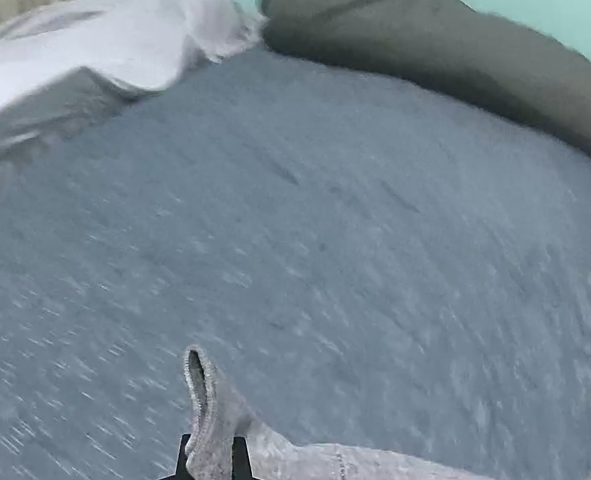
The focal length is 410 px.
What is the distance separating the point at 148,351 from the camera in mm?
253

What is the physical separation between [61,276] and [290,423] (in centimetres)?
22.0

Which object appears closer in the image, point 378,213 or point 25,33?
point 378,213

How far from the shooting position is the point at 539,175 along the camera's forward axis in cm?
52.2

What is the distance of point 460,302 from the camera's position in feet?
1.045

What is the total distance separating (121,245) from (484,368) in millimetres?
308

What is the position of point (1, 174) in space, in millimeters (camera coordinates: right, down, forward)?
(-343, -100, 406)

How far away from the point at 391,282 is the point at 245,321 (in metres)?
0.123

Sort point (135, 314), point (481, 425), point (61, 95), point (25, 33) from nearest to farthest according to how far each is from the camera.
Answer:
point (481, 425) → point (135, 314) → point (61, 95) → point (25, 33)

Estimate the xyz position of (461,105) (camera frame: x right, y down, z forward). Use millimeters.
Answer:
(302, -252, 678)

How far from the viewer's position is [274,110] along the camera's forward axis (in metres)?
0.569

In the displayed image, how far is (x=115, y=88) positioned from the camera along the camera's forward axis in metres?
0.557

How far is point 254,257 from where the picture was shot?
1.095 feet

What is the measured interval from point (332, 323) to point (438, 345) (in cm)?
8.1

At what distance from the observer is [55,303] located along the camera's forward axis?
0.909 feet

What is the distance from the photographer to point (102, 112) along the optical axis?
1.799 feet

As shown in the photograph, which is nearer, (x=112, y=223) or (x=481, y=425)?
(x=481, y=425)

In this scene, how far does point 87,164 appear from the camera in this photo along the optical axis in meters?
0.441

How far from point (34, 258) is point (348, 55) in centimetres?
69.9

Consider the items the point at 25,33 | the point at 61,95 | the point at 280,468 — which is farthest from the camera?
the point at 25,33

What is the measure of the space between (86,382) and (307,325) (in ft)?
0.510

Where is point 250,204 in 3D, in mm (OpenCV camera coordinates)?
(-41, -34, 390)

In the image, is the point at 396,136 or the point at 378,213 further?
the point at 396,136
